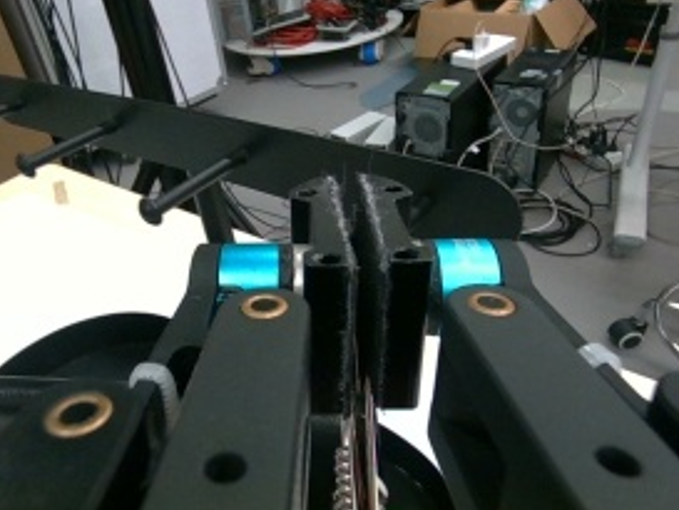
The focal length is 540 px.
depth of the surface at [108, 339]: 355 mm
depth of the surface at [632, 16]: 2232 mm
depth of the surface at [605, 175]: 1738 mm
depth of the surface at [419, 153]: 1531 mm
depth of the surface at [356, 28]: 2764 mm
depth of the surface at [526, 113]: 1493 mm
